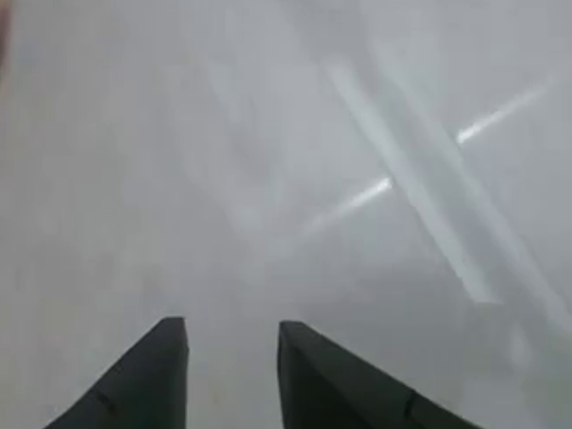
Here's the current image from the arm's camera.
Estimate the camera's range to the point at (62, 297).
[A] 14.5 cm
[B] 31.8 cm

B

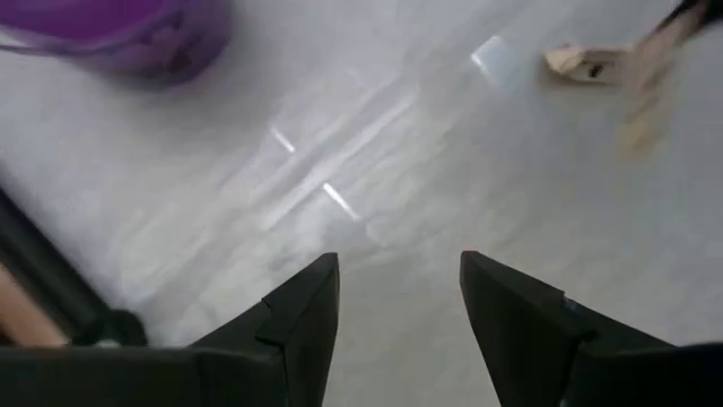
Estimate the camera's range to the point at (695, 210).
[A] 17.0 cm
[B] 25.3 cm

B

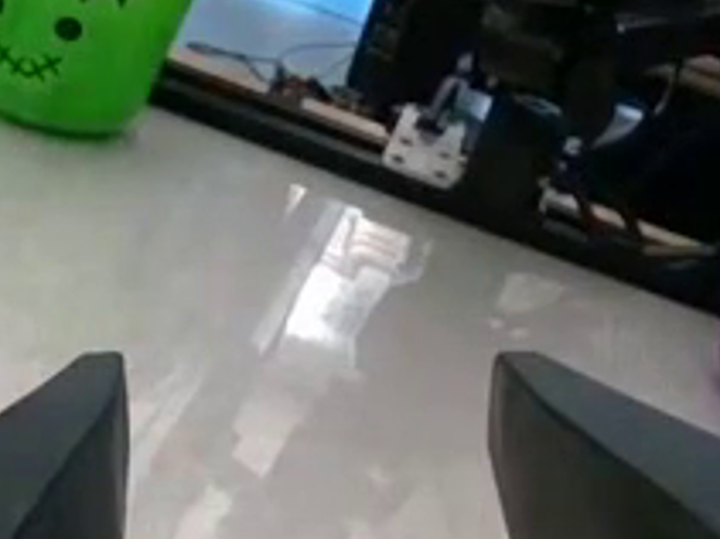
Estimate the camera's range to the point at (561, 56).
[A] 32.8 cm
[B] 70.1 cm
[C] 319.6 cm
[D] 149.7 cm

B

